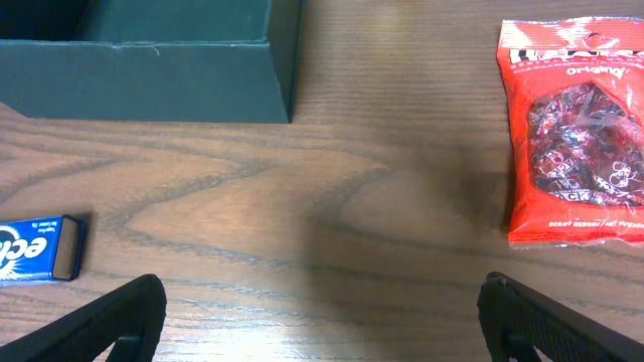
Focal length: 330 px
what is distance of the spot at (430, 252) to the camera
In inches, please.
Around 7.8 inches.
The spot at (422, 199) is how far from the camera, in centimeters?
Approximately 21.1 centimeters.
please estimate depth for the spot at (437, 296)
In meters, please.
About 0.189 meters from the camera.
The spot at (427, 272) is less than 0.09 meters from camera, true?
no
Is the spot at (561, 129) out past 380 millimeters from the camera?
no
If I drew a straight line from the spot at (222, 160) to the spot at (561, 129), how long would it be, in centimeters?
My estimate is 21.7 centimeters.
